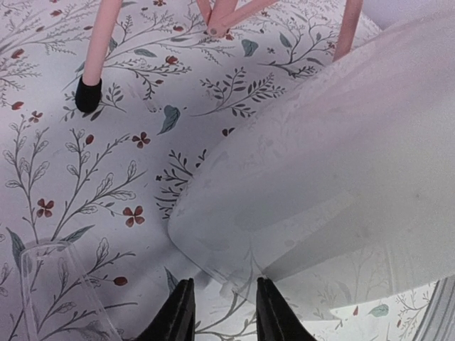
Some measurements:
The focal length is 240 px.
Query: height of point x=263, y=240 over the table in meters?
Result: Its height is 0.066 meters.
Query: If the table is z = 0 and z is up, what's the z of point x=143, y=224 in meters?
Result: Its height is 0.000 meters.
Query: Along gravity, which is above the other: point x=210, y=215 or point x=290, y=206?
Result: It's point x=290, y=206.
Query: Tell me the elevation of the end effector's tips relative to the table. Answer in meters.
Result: The drop is 0.051 meters.
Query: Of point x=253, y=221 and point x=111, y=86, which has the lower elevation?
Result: It's point x=111, y=86.
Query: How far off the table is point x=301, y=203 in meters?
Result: It's 0.092 meters up.
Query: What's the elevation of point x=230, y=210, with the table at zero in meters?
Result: It's 0.065 meters up.
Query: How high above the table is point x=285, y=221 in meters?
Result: Its height is 0.082 meters.
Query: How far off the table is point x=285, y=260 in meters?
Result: It's 0.065 meters up.
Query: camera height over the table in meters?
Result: The camera is at 0.154 meters.
